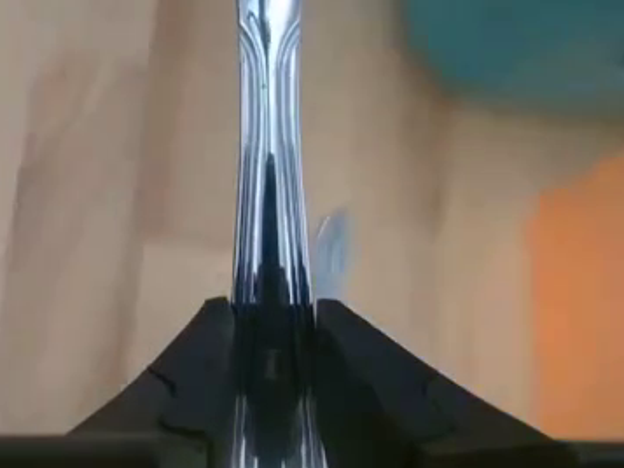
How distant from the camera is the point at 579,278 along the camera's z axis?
28.7cm

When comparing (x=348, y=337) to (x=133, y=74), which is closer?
(x=348, y=337)

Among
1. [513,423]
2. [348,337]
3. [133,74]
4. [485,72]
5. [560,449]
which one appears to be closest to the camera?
[560,449]

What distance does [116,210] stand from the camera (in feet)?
0.725

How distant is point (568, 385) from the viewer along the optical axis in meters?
0.273

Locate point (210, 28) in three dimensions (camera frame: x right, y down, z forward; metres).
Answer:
(-0.045, -0.092, 0.249)

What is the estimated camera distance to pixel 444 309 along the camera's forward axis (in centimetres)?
26.2

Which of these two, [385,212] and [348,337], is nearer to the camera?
[348,337]

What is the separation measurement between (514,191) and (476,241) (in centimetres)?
3.4

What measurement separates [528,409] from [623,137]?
148 millimetres

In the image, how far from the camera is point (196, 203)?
233 millimetres

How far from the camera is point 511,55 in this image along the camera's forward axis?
25.4 cm

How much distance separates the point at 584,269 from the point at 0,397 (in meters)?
0.262

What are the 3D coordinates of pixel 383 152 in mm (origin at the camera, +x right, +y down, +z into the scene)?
(31, -37, 266)

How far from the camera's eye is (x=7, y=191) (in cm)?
20.8

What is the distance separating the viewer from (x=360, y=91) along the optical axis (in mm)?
268

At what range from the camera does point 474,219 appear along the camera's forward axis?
0.902 ft

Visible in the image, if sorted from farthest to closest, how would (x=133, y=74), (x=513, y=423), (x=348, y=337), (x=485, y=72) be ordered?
1. (x=485, y=72)
2. (x=133, y=74)
3. (x=348, y=337)
4. (x=513, y=423)

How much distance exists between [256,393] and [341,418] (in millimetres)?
18

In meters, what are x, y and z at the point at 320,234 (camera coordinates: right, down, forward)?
(0.003, 0.000, 0.248)

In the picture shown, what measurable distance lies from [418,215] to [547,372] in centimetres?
9.1
